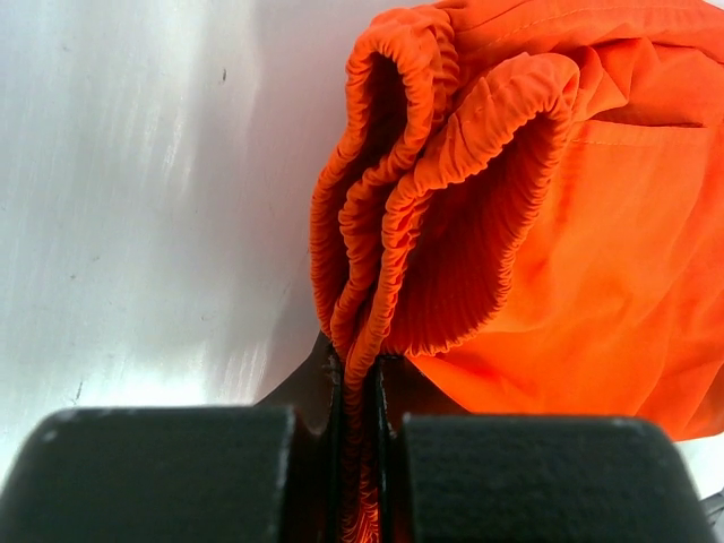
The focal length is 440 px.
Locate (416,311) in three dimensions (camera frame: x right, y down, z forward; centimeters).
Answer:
(1.0, 0.7, 11.5)

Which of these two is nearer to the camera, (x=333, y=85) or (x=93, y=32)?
(x=93, y=32)

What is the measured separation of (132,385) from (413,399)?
0.301 ft

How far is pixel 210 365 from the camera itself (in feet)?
0.446

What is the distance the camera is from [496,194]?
0.107 m

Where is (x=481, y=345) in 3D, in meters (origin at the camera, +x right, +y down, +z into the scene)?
(0.036, 0.021, 0.157)

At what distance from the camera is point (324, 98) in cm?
12.2

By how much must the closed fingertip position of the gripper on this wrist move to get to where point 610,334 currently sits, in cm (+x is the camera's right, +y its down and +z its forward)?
(9.8, 0.2, 3.4)

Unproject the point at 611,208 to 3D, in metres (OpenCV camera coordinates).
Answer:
(0.083, -0.028, 0.157)

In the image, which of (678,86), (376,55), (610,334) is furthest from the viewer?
(610,334)

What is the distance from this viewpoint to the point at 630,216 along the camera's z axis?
0.163 metres

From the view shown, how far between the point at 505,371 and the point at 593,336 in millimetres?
43

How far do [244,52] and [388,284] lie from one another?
0.071 m

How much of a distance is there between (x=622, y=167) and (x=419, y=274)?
0.091 metres

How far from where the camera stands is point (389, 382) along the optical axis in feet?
0.292

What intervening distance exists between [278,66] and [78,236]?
67mm

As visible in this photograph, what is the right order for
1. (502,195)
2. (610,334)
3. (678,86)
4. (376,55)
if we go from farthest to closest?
(610,334) > (678,86) > (502,195) > (376,55)

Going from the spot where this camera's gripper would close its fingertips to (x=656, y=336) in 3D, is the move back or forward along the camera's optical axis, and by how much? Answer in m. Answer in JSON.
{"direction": "forward", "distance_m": 0.049}

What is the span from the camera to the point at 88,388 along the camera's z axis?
0.393ft

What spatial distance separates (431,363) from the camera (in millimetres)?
147

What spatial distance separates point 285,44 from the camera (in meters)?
0.112

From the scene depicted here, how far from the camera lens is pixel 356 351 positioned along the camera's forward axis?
0.100m

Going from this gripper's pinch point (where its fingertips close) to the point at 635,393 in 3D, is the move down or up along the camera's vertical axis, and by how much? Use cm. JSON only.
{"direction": "down", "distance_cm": 3.2}

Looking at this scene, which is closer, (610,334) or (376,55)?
(376,55)

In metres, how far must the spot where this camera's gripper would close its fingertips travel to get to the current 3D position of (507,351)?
0.052

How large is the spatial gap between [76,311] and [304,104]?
0.271 feet
